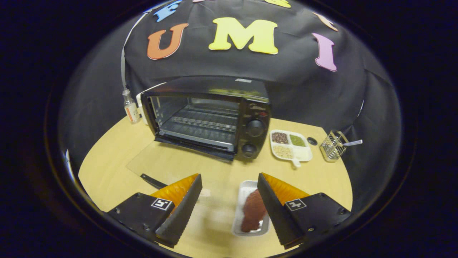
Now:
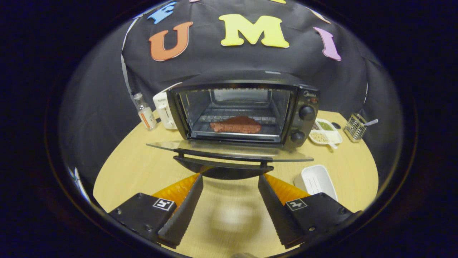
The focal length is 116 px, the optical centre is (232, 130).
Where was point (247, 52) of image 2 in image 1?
[232, 57]
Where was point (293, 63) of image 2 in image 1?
[280, 71]
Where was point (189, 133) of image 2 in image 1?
[158, 131]
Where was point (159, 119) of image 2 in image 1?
[140, 114]
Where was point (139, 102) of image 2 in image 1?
[126, 98]
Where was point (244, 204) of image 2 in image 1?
hidden
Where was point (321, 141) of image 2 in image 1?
[284, 156]
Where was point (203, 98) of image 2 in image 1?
[177, 101]
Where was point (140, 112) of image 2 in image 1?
[126, 107]
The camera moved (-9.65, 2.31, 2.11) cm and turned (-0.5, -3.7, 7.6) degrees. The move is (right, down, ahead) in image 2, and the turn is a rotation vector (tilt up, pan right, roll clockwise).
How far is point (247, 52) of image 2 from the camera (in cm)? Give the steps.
In image 1: (232, 57)
Lens distortion: too large to triangulate
Depth: about 44.0 cm
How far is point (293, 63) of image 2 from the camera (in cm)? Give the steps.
In image 1: (280, 71)
Lens distortion: too large to triangulate
Depth: about 43.2 cm
